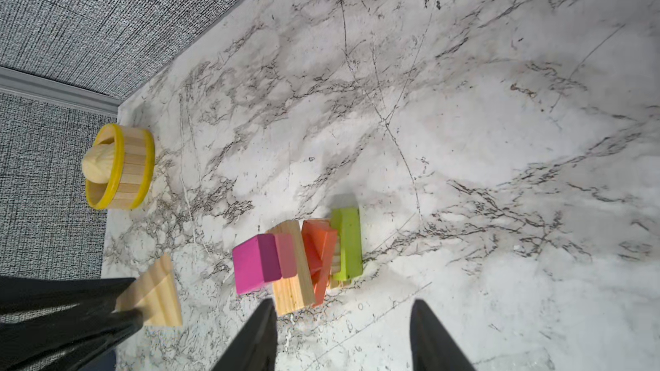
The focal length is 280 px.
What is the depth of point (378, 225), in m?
0.270
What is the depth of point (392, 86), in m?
0.284
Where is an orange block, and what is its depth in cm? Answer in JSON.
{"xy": [320, 235], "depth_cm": 23.3}
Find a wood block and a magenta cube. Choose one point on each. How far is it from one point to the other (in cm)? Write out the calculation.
Wood block: at (149, 295), depth ≈ 14.6 cm
Magenta cube: at (256, 263), depth ≈ 18.8 cm
Gap in the image plane ≈ 4.2 cm
Depth gap = 18.8 - 14.6 = 4.2 cm
Distance = sqrt(gap in the image plane^2 + depth gap^2) = sqrt(4.2^2 + 4.2^2) = 5.9 cm
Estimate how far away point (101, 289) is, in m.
0.146
